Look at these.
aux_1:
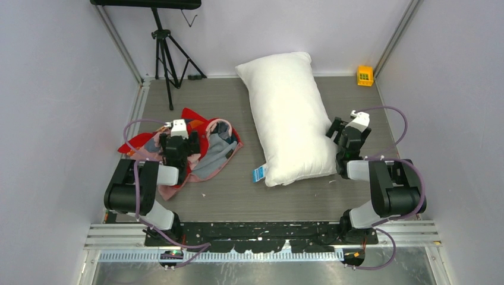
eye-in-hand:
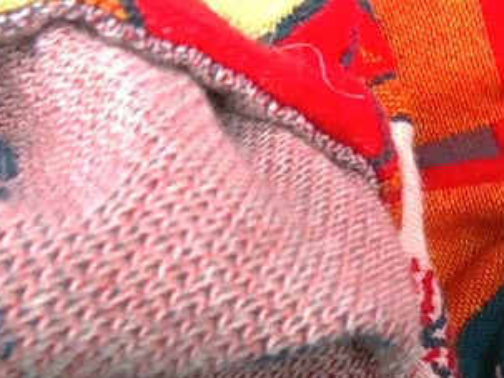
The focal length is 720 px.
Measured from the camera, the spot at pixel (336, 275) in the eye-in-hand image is 3.2 in away.
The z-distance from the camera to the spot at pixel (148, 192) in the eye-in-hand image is 3.0 in.
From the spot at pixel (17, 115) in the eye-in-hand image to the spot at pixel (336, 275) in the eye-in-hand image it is 1.5 in.
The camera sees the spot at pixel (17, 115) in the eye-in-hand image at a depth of 3.2 in.
